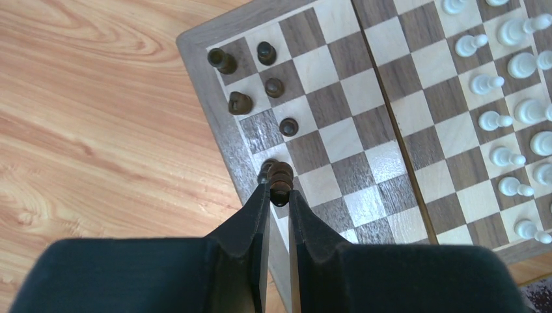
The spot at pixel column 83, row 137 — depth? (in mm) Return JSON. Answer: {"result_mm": 271}
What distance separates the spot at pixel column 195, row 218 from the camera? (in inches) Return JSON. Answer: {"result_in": 11.0}
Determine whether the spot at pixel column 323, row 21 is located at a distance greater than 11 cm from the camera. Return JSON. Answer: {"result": true}
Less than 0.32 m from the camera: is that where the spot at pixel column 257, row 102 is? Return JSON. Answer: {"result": true}
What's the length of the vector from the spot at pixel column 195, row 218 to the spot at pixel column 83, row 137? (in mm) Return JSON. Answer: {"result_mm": 134}
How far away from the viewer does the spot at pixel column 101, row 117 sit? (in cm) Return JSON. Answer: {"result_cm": 26.7}
